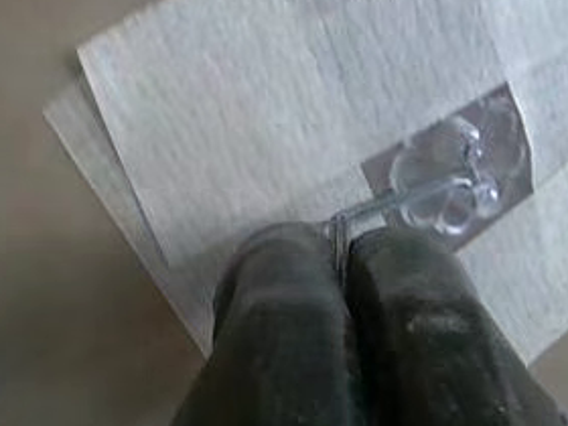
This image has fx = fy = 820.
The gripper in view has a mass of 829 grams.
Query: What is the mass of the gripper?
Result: The gripper has a mass of 829 grams.
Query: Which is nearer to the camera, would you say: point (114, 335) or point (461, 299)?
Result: Going with point (461, 299).
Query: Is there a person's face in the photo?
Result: No, there is no face in the photo.
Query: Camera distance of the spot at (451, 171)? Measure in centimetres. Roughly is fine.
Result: Somewhere near 12cm.
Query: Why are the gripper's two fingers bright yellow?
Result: They aren't yellow; they're dark grey or black.
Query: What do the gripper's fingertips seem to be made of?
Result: Rubber or soft plastic
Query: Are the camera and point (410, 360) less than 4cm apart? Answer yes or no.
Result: no
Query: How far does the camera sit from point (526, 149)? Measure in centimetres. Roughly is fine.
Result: Its depth is about 13cm.
